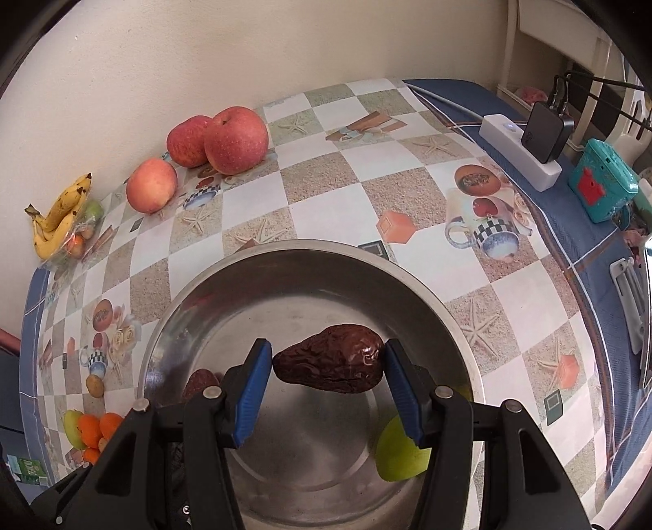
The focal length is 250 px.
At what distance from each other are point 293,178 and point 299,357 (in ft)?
0.597

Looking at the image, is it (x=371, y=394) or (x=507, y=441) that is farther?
(x=371, y=394)

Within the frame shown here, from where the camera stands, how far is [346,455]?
0.444 feet

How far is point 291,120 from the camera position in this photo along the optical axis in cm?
29.2

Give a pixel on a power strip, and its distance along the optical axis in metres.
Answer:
(520,163), 0.201 metres

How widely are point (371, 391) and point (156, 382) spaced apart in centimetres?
16.1

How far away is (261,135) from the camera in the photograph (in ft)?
0.756

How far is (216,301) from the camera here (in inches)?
6.97

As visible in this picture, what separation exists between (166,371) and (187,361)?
0.065 ft

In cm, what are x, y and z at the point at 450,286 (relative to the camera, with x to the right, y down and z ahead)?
(9.4, 0.5, 17.0)

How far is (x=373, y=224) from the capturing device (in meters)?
0.194

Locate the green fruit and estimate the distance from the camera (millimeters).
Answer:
(397, 459), 105 millimeters

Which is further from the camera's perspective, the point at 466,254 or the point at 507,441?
the point at 466,254

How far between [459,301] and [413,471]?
0.121m

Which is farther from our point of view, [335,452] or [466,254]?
[466,254]

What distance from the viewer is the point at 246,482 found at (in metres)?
0.132

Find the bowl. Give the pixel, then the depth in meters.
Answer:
[310,261], 0.169 meters

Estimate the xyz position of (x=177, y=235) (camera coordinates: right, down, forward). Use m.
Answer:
(-0.157, -0.047, 0.230)

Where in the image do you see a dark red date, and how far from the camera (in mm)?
[330,359], 104 mm

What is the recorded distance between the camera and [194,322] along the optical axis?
17.3cm

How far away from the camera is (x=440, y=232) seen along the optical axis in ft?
0.607
